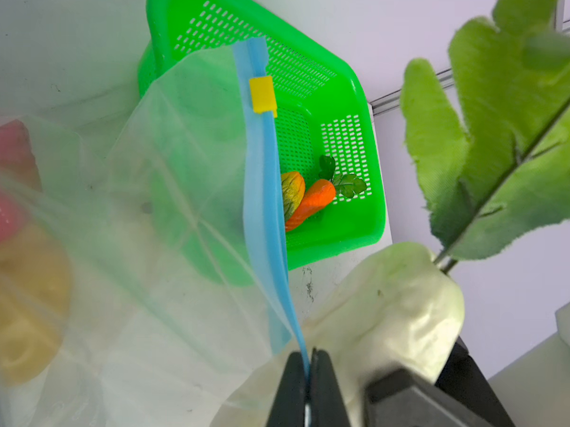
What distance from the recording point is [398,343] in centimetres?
9.9

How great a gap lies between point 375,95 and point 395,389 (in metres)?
0.799

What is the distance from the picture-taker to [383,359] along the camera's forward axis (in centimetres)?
10.0

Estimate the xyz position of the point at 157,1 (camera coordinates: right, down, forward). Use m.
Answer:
(-0.097, -0.153, 0.243)

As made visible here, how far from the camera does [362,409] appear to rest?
0.336 feet

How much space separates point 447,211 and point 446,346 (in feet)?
0.134

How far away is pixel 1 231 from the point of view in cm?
20.8

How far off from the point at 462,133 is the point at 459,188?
0.017 metres

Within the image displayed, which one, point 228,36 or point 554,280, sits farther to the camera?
point 554,280

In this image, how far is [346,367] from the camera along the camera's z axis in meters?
0.104

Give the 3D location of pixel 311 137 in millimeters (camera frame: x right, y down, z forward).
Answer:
(49, -127, 555)

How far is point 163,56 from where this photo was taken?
0.789 feet

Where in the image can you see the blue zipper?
[264,185]

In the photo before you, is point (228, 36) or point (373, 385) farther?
point (228, 36)

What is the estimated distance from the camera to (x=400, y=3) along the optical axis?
19.14 inches

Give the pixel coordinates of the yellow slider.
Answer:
(262,95)

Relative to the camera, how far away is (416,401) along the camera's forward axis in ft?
0.315

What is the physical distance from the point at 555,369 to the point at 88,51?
396 millimetres

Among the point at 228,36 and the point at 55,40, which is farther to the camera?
the point at 228,36
